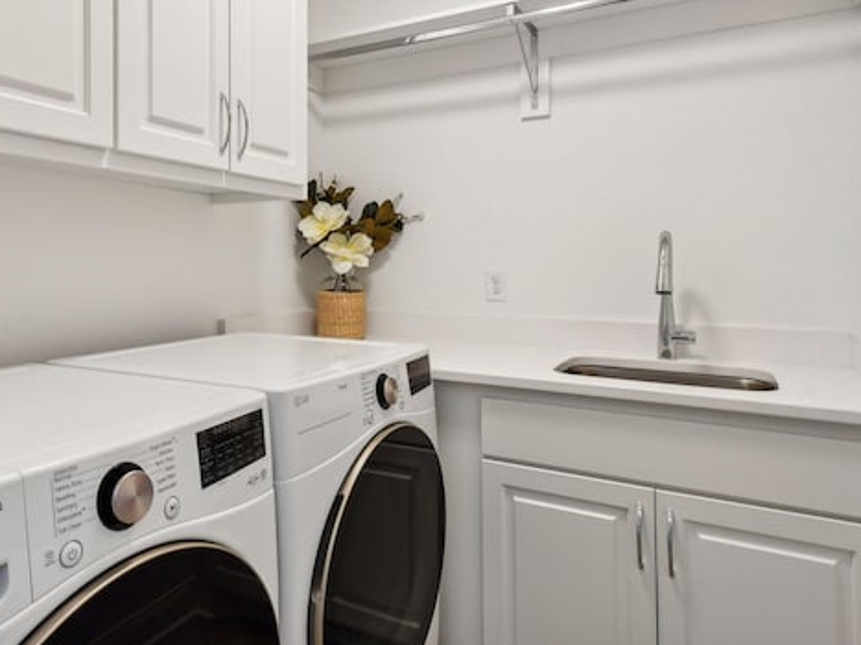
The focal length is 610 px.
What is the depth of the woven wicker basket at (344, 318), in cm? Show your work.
Opposite edges: (314, 314), (367, 314)
Physical size ≈ 18.0 cm
Size in the image = 367 - 314 = 53 px
Distance from the camera = focal length * physical size / size in the image = 610 * 18.0 / 53 = 207.2 cm
